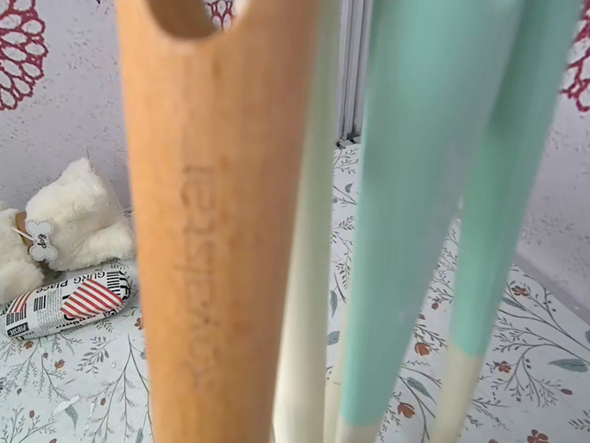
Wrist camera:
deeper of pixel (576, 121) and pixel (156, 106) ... Pixel (576, 121).
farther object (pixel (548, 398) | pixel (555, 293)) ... Pixel (555, 293).
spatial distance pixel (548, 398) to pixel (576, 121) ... 11 inches.
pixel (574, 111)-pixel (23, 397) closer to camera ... Pixel (23, 397).
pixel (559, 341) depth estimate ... 20 inches.
